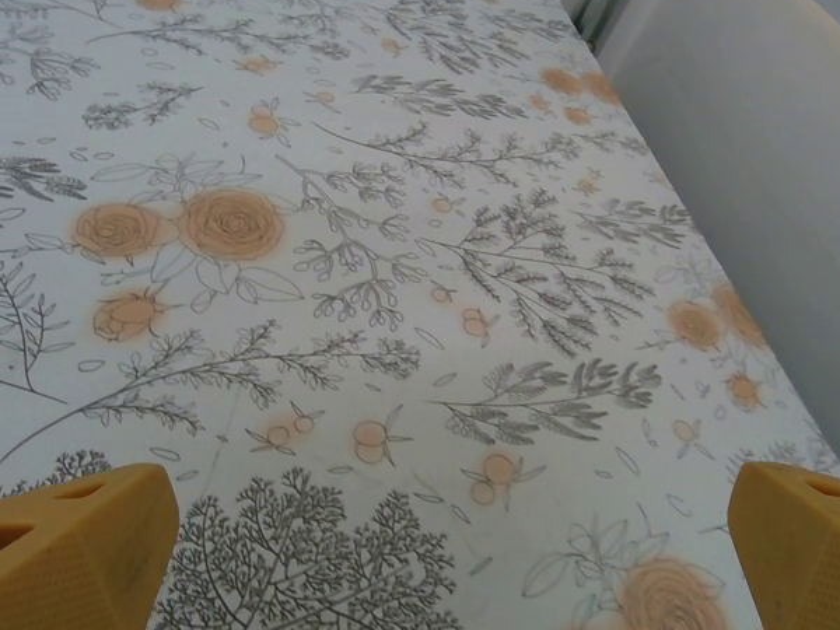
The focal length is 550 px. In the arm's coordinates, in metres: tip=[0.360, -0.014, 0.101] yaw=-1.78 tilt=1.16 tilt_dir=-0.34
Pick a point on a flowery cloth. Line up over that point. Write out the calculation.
Flowery cloth: at (356, 259)
Spot straight below the gripper: (366, 594)
Error right in the image ~ -0.017 m
Error up in the image ~ 0.124 m
Image right, in the arm's axes = (cos(yaw), sin(yaw)) = (cos(-1.78), sin(-1.78)) = (-0.208, -0.978)
Image up, in the arm's axes = (-sin(yaw), cos(yaw)) = (0.978, -0.208)
Move = error right * image right + error up * image up = -0.017 * (-0.208, -0.978) + 0.124 * (0.978, -0.208) = (0.125, -0.009) m
New position = tip + move = (0.360, -0.014) + (0.125, -0.009) = (0.485, -0.023) m
Length of the move = sqrt(0.125**2 + (-0.009)**2) = 0.125 m
Lined up before the move (within 0.02 m)? 0.125 >= 0.02, so no
